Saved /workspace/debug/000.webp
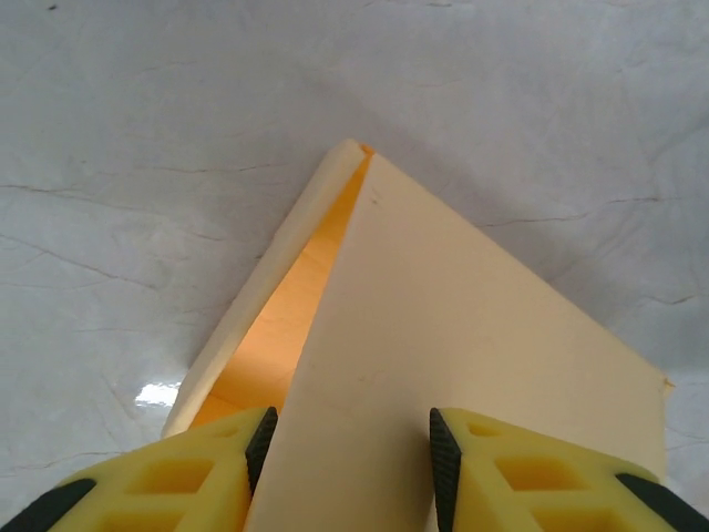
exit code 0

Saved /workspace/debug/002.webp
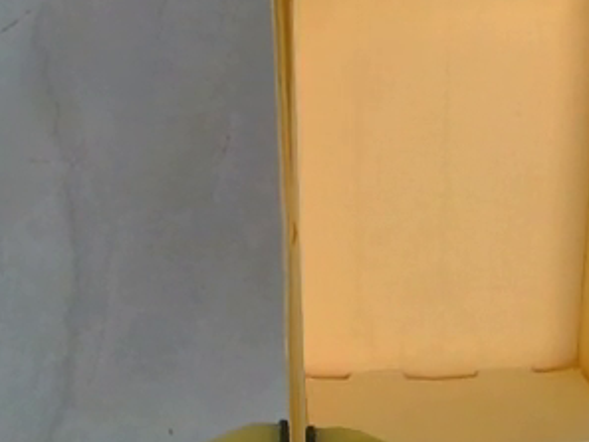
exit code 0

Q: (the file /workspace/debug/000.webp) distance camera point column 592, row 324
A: 14.4 centimetres
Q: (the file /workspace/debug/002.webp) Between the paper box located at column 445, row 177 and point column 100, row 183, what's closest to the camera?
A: The paper box located at column 445, row 177
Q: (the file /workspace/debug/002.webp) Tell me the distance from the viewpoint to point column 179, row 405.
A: 33.5 centimetres
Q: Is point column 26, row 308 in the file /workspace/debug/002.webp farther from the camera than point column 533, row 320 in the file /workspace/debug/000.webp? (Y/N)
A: Y
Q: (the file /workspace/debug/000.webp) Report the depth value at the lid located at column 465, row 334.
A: 11.1 centimetres
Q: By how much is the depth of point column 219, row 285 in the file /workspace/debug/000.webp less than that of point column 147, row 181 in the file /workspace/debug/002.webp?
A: 17.1 centimetres
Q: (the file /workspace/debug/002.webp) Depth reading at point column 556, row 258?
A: 25.9 centimetres
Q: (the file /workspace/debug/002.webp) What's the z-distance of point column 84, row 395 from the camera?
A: 34.7 centimetres
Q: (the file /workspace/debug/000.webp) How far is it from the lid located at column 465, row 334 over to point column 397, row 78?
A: 9.7 centimetres
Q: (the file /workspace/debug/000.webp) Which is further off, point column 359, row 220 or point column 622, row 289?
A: Point column 622, row 289
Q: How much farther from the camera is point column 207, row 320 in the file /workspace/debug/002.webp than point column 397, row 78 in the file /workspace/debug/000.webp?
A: 17.3 centimetres
